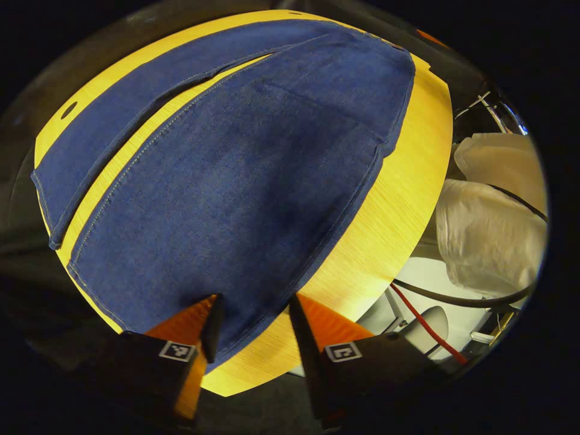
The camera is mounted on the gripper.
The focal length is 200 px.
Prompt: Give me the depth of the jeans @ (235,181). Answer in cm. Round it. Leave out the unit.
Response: 13

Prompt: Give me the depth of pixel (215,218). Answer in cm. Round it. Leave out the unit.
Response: 13

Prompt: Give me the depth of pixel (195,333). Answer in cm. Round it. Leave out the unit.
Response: 7

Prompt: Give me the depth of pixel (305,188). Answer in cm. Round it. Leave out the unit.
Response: 14

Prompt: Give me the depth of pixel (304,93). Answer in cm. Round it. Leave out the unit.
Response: 15

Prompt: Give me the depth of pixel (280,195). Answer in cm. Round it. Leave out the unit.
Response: 13

